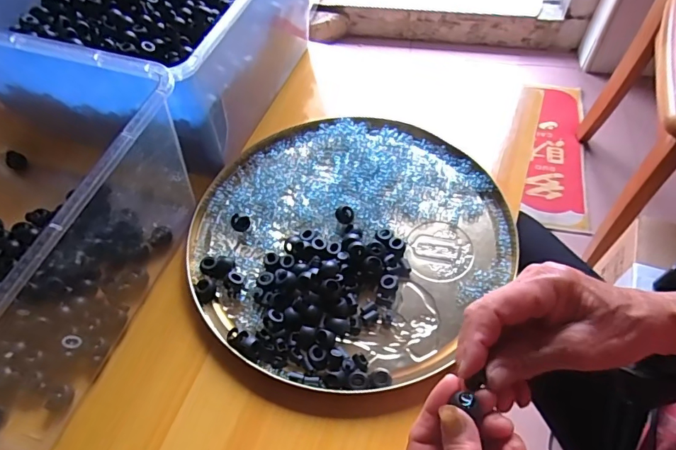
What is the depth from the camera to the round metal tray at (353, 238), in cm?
42.7
